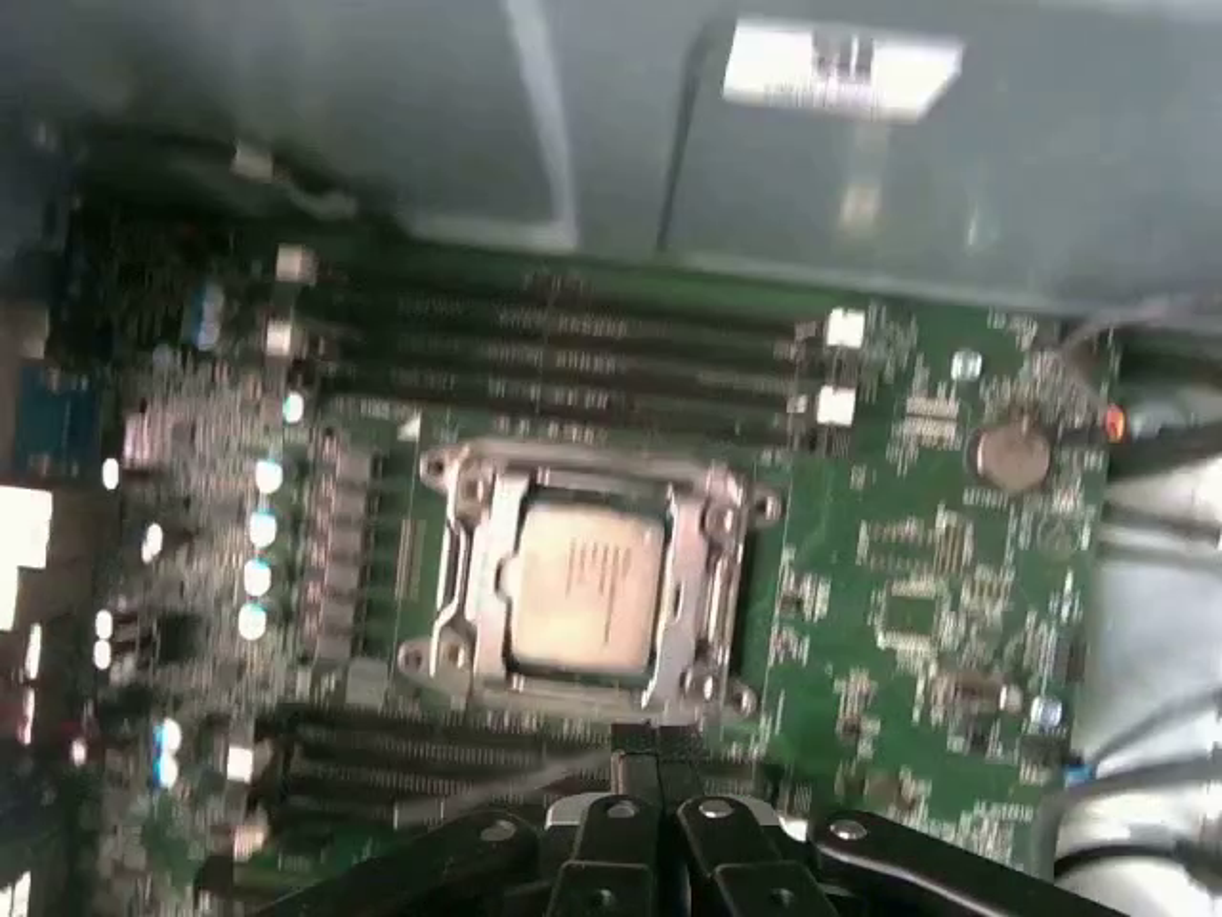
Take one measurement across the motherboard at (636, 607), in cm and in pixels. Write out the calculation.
Physical span ≈ 28.1 cm
Edges: (112, 560), (1082, 648)
Span in the image = √((1082 − 112)² + (648 − 560)²) = 974 px
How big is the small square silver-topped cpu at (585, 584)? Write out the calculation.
Physical span ≈ 4.6 cm
Edges: (575, 671), (596, 506)
Span in the image = √((596 − 575)² + (671 − 506)²) = 166 px
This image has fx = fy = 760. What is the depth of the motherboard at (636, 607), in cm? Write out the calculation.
Depth = focal length × physical span ÷ span in the image = 760 × 28.1 ÷ 974 = 21.9 cm
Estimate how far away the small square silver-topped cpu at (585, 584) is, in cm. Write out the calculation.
Depth = focal length × physical span ÷ span in the image = 760 × 4.6 ÷ 166 = 21.1 cm
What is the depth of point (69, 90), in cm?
14.8
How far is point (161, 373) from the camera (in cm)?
21.9
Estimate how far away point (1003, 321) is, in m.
0.215
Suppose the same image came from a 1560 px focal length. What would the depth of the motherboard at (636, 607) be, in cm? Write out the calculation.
Depth = focal length × physical span ÷ span in the image = 1560 × 28.1 ÷ 974 = 45.0 cm
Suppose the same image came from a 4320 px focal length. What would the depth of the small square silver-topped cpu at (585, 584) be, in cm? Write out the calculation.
Depth = focal length × physical span ÷ span in the image = 4320 × 4.6 ÷ 166 = 119.7 cm
